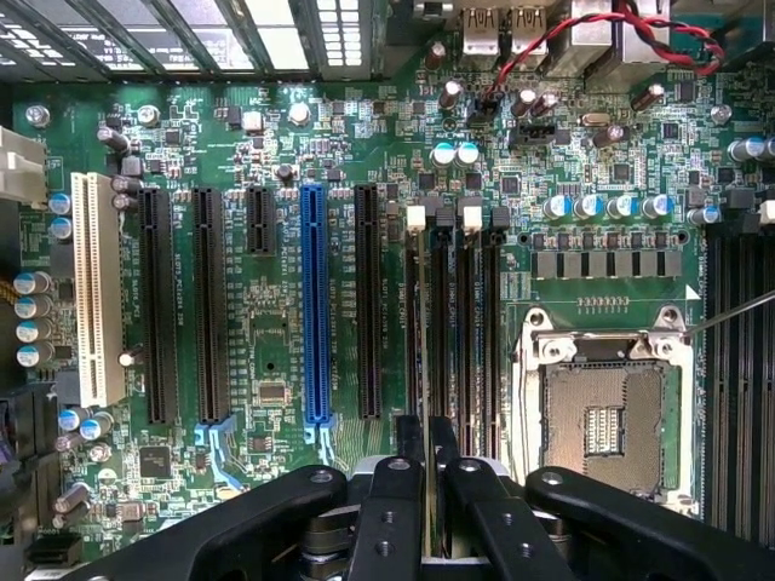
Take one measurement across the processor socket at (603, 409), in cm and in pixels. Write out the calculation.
True span ≈ 8.0 cm
Edges: (505, 412), (693, 408)
Span in the image = √((693 − 505)² + (412 − 408)²) = 188 px
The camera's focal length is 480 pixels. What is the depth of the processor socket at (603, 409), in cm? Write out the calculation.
Depth = focal length × true span ÷ span in the image = 480 × 8.0 ÷ 188 = 20.4 cm
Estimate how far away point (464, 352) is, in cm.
19.0
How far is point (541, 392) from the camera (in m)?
0.194
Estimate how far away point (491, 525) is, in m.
0.083
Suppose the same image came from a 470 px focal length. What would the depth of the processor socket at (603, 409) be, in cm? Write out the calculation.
Depth = focal length × true span ÷ span in the image = 470 × 8.0 ÷ 188 = 20.0 cm
